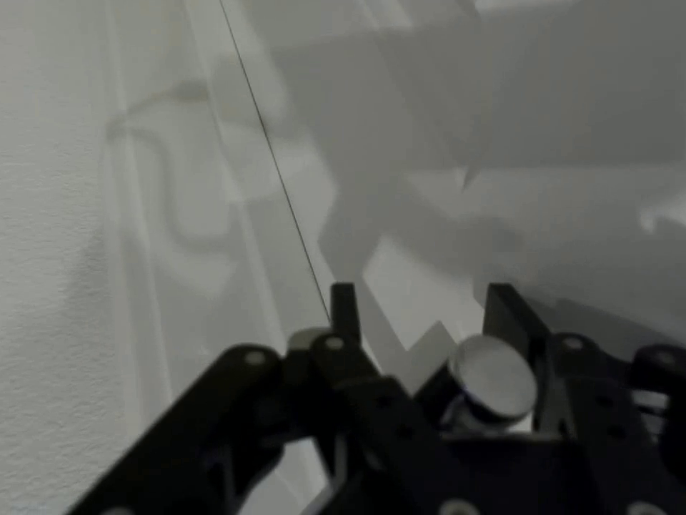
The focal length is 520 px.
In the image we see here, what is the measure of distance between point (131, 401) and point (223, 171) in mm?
176

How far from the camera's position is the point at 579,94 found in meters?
0.168

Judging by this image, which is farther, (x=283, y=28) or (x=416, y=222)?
(x=283, y=28)

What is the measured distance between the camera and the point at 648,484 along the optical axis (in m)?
0.075

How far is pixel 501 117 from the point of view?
19.7 centimetres

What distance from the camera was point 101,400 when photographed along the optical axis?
363 mm

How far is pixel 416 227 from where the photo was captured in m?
0.243

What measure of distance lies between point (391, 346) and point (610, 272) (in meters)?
0.123

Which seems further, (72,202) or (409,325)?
(72,202)

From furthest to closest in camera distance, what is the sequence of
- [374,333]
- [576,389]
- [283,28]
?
[283,28], [374,333], [576,389]

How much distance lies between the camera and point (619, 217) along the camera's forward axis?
0.158 meters

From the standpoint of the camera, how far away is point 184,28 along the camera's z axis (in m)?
0.433

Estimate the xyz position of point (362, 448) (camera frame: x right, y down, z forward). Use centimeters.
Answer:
(0.3, 3.2, 8.8)

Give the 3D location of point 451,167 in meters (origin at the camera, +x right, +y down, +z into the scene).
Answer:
(0.045, -0.038, 0.221)

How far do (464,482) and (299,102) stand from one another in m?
0.304

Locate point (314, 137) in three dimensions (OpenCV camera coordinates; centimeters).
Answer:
(-1.8, -7.5, 32.8)

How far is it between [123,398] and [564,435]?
13.42 inches

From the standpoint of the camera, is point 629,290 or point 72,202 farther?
point 72,202

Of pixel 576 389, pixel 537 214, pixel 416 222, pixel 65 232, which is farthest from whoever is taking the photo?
pixel 65 232

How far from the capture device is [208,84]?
398 mm

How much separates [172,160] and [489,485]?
310mm

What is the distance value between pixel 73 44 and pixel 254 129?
0.334 meters

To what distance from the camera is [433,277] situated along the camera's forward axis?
0.770 ft
